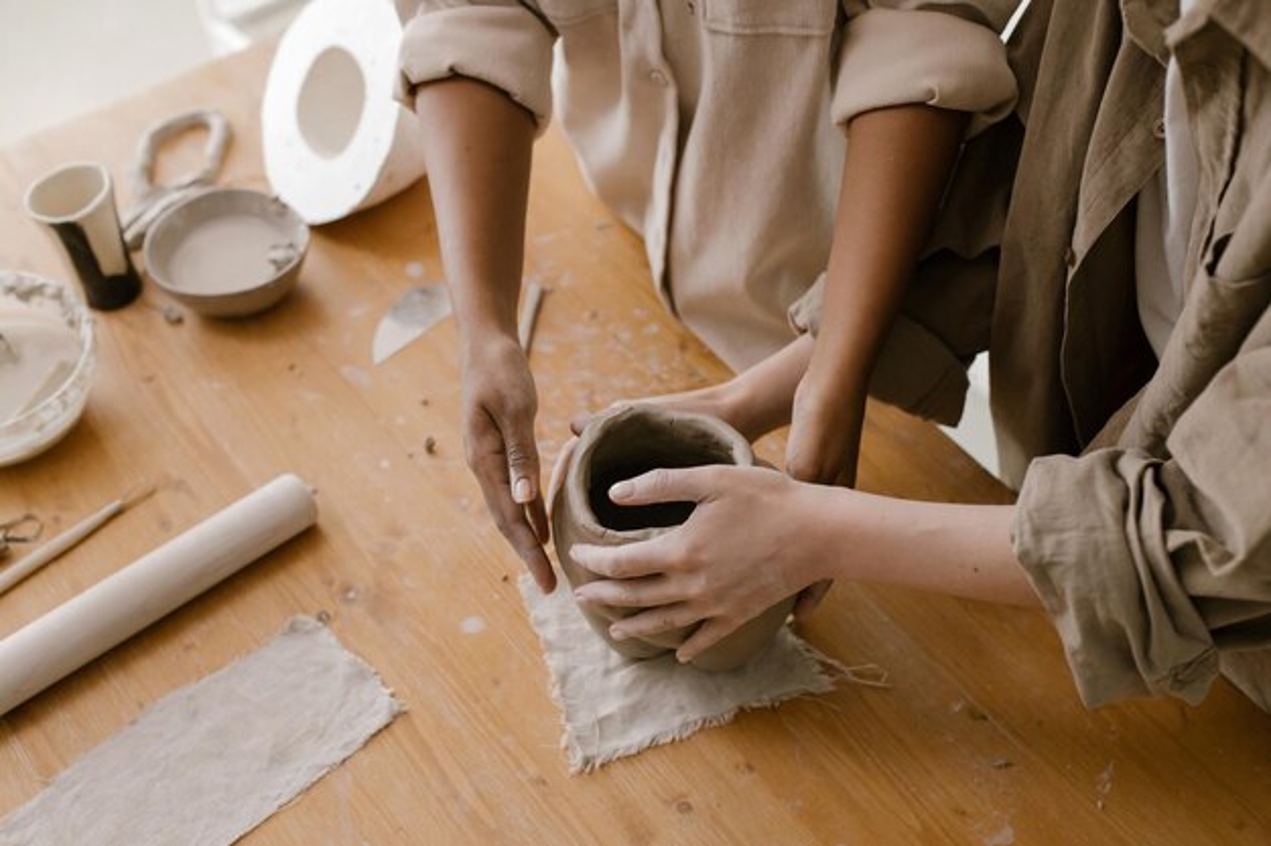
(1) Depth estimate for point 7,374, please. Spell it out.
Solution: One hundred thirty-seven centimetres.
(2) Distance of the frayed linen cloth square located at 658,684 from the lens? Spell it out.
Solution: One hundred sixteen centimetres.
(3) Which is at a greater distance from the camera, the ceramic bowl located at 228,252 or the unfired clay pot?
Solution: The ceramic bowl.
